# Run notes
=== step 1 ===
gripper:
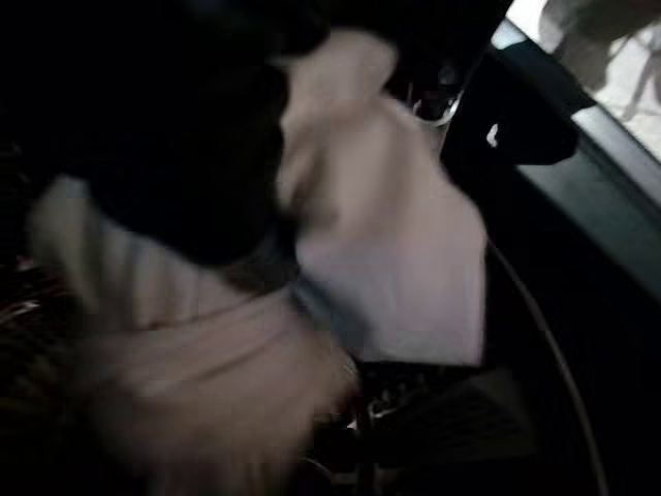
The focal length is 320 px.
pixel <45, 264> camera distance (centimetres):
8.3
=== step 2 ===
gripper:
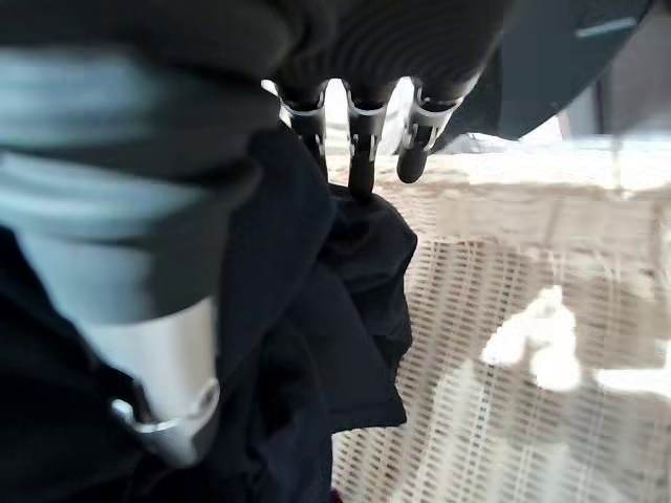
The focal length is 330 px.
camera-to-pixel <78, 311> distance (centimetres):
6.1
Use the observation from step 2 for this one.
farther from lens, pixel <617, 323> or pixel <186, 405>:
pixel <617, 323>
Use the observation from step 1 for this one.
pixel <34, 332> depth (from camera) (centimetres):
16.1
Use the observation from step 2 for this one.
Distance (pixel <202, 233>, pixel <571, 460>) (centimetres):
26.0
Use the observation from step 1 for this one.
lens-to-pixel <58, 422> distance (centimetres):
13.4
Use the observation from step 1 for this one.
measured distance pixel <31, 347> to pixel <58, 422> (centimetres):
4.5
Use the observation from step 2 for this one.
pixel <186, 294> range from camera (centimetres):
6.4
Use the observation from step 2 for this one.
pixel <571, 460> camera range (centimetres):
20.4
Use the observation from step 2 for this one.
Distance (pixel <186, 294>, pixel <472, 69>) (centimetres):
8.1
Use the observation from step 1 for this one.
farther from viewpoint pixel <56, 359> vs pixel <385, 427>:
pixel <56, 359>
